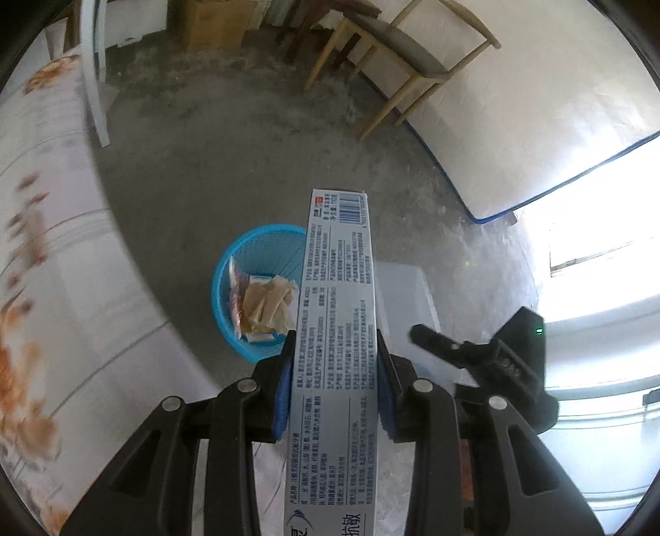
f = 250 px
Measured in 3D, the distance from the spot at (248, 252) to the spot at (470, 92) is 113 cm.
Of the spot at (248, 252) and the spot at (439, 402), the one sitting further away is the spot at (248, 252).
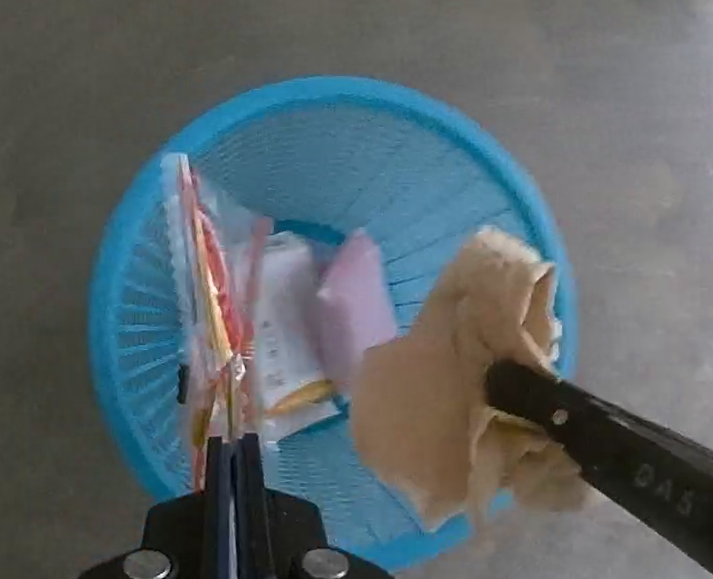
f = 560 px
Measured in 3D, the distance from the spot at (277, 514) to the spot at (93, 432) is 39 cm.
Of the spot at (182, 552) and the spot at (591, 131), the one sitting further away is the spot at (591, 131).
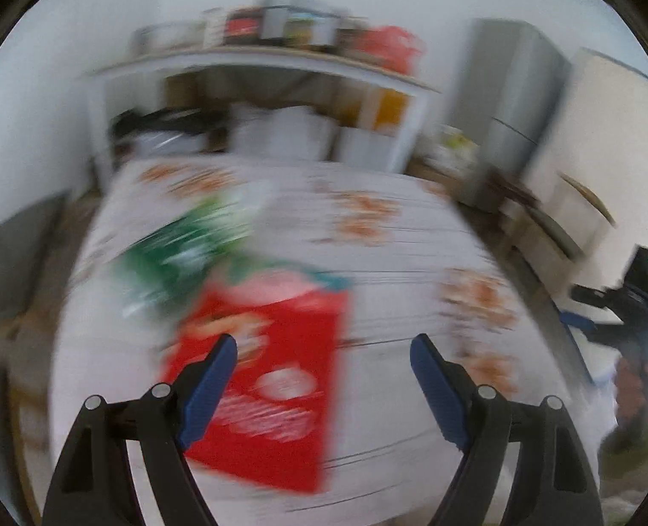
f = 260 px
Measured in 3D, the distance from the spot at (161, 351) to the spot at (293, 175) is 37 cm.
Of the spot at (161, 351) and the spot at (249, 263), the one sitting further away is the spot at (249, 263).
